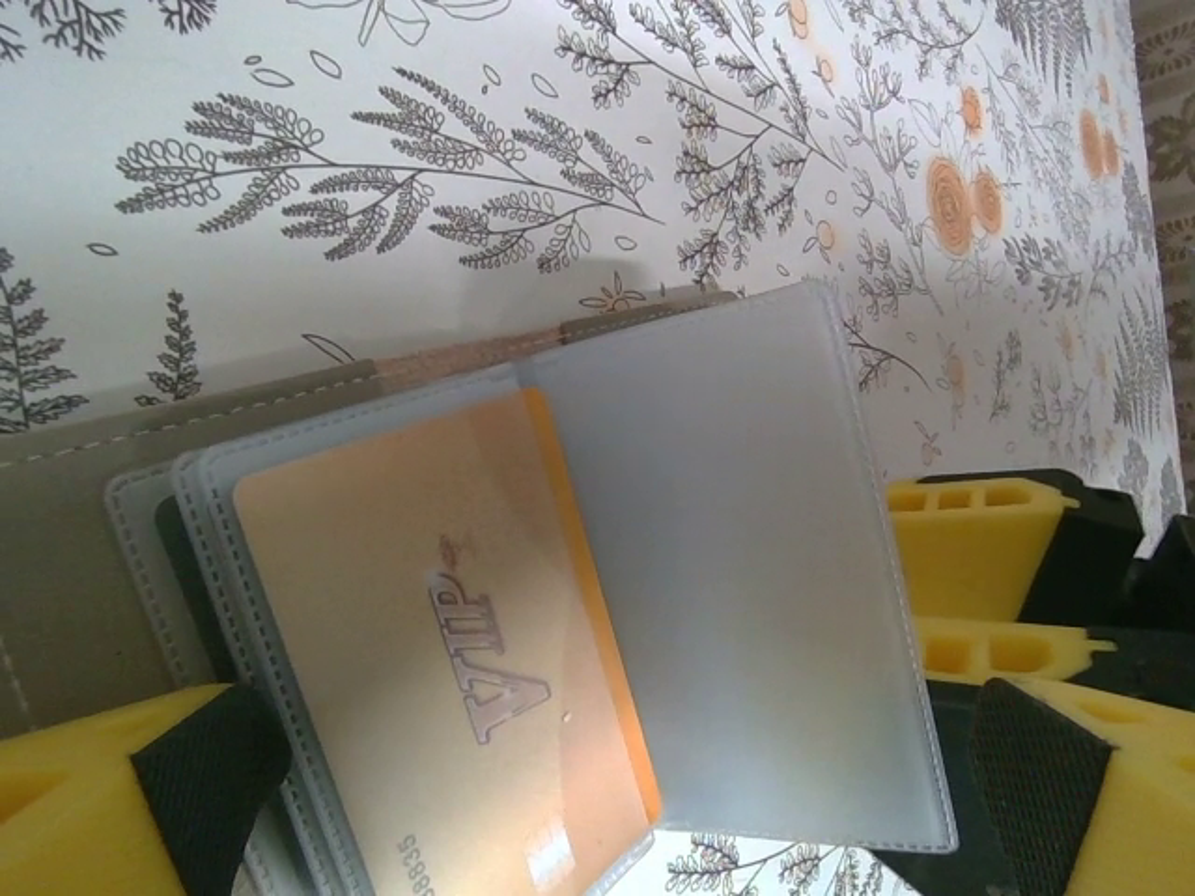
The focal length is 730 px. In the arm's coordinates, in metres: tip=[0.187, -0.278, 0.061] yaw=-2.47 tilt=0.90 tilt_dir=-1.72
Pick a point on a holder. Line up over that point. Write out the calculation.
Holder: at (747, 560)
Going straight down, the gripper lands at: (495, 683)
Gap right in the image ≈ 0.031 m
Gap up in the image ≈ 0.018 m
Image right, in the arm's axes = (cos(yaw), sin(yaw)) = (cos(-2.47), sin(-2.47)) = (-0.783, -0.622)
Image up, in the arm's axes = (-sin(yaw), cos(yaw)) = (0.622, -0.783)
Move = gap right * image right + gap up * image up = 0.031 * (-0.783, -0.622) + 0.018 * (0.622, -0.783) = (-0.013, -0.033) m
New position = tip + move = (0.187, -0.278) + (-0.013, -0.033) = (0.174, -0.311) m
Length of the move = sqrt((-0.013)^2 + (-0.033)^2) = 0.035 m
Lined up to begin with (within 0.02 m)? 0.035 >= 0.02, so no
